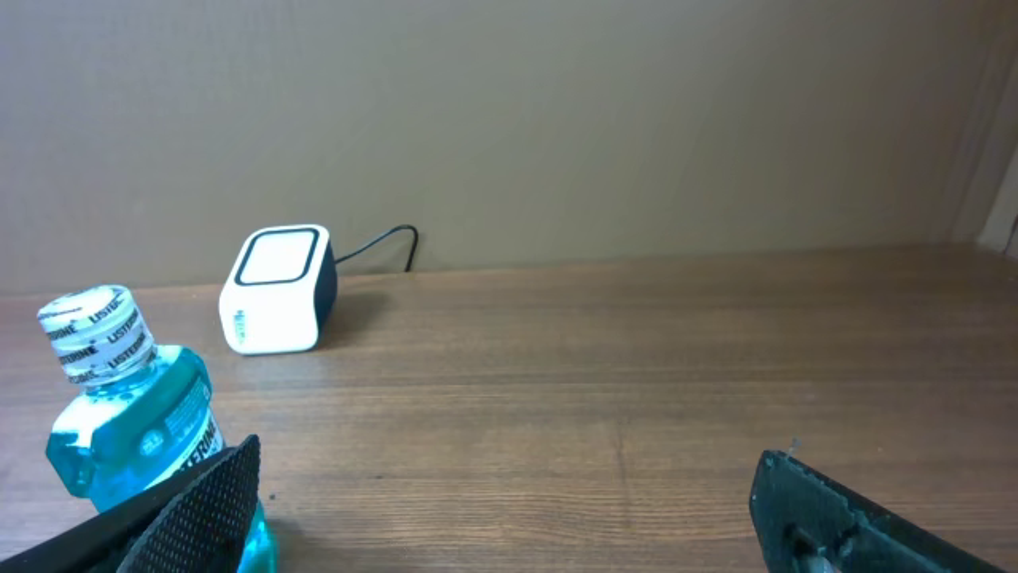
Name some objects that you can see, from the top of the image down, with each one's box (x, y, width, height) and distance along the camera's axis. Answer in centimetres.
- white cube device: [220, 224, 117, 131], 47.0 cm
- blue mouthwash bottle: [38, 285, 239, 286], 19.9 cm

